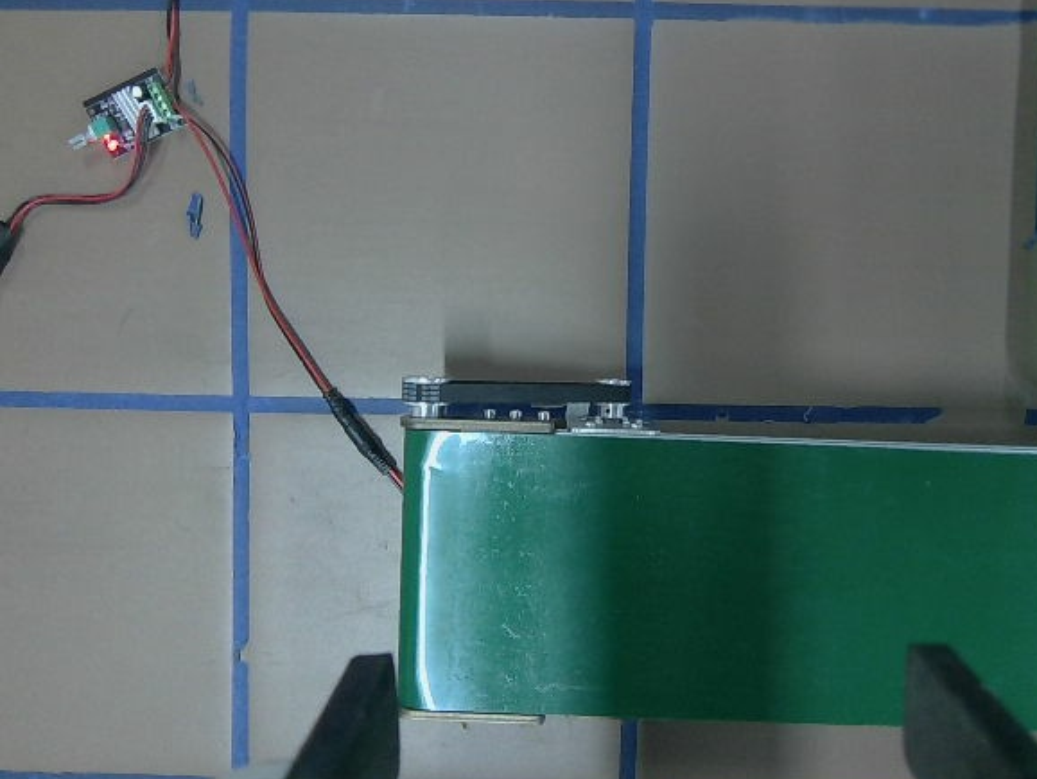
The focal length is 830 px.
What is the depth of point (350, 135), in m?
0.498
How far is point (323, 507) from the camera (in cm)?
50.9
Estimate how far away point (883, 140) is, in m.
0.497
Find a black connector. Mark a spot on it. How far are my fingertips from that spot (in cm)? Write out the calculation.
Where the fingertips would meet: pixel (643, 667), depth: about 16.0 cm
Black connector: pixel (356, 428), depth: about 50.3 cm
Ahead = object depth - fingertip depth = 50.3 - 16.0 = 34.3 cm
Right of the fingertips: about -14.7 cm
Down from the fingertips: about -2.2 cm
Total distance = sqrt(ahead^2 + right^2 + down^2) = sqrt(34.3^2 + (-14.7)^2 + (-2.2)^2) = 37.4 cm
